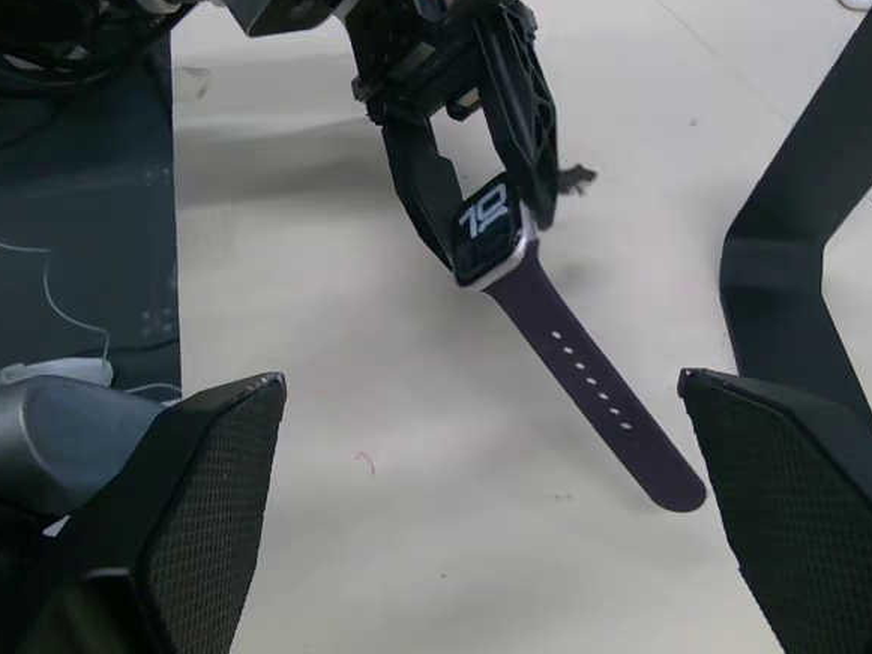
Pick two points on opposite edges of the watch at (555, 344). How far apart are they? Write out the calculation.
Actual size ≈ 12.2 cm
Edge pixels: (465, 202), (656, 502)
Apparent size = √((656 - 465)² + (502 - 202)²) = 356 px
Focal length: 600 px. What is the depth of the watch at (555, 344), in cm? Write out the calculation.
Distance from the camera = focal length × actual size / apparent size = 600 × 12.2 / 356 = 20.6 cm
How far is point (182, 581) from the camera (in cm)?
6.2
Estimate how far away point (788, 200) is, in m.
0.27
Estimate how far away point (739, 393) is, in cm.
8.6
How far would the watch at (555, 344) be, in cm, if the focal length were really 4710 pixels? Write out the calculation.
Distance from the camera = focal length × actual size / apparent size = 4710 × 12.2 / 356 = 161.4 cm
